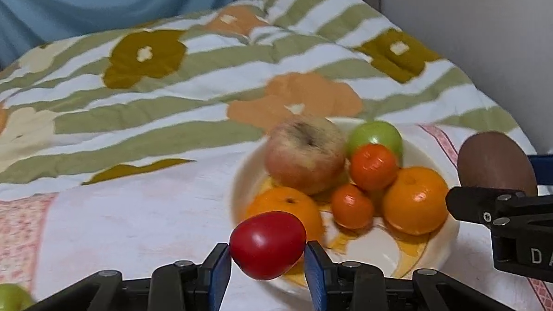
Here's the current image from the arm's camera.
Q1. Does nudging the small red tomato at x=268, y=242 toward the right edge of the picture mean closing in on the green apple at x=376, y=132 sideways?
A1. Yes.

Q2. If I add a logo on one half, which half keeps it off the part of the white plate at x=376, y=249, left or right?
A2. Left.

Q3. Would the camera flash's light be stronger by the time it reached the small red tomato at x=268, y=242 than at the green apple at x=376, y=132?
A3. Yes.

Q4. Sweeping a ruler's edge top-to-bottom across the picture, which object does it meet first, the small red tomato at x=268, y=242 or the green apple at x=376, y=132?
A4. The green apple.

Q5. Calling sorted(objects, key=lambda o: o.y) on pixel coordinates with y pointing down, which is first, the small red tomato at x=268, y=242 or the pale red apple at x=306, y=148?
A5. The pale red apple.

Q6. If the green apple at x=376, y=132 and the small red tomato at x=268, y=242 swapped places, would the green apple at x=376, y=132 look bigger to the camera afterward?
A6. Yes.

